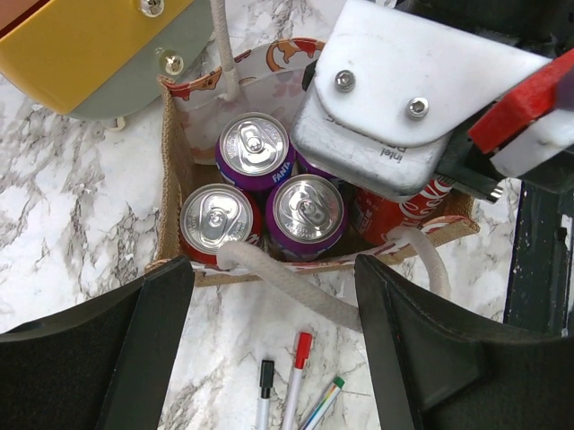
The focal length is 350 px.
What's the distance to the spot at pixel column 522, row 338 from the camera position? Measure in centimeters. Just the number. 6.4
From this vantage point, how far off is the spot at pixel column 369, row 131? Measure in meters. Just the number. 0.090
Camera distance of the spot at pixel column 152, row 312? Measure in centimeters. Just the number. 10.7
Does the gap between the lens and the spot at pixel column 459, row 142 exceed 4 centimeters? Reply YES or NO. YES
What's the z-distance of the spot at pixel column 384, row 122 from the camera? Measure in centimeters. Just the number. 8.9
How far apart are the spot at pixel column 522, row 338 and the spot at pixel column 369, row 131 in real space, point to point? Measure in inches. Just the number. 2.2
